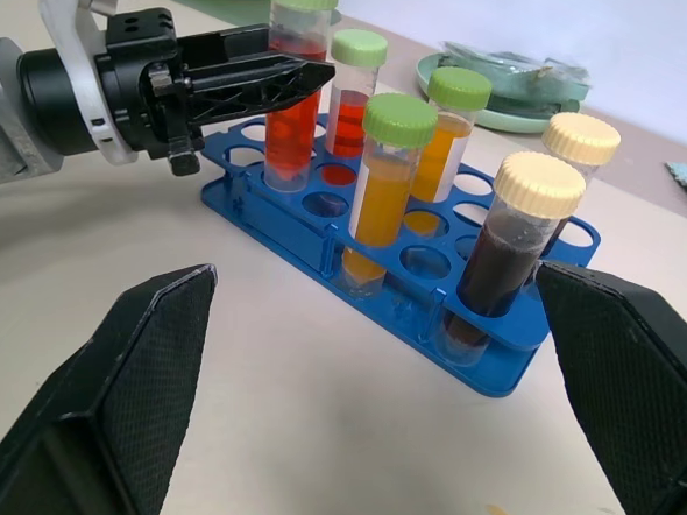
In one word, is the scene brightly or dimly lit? Brightly
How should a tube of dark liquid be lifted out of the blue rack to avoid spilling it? Keep its cap closed and lift it straight up, holding it upright.
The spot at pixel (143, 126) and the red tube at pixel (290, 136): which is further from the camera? The red tube at pixel (290, 136) is more distant.
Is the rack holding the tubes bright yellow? No, the rack is blue.
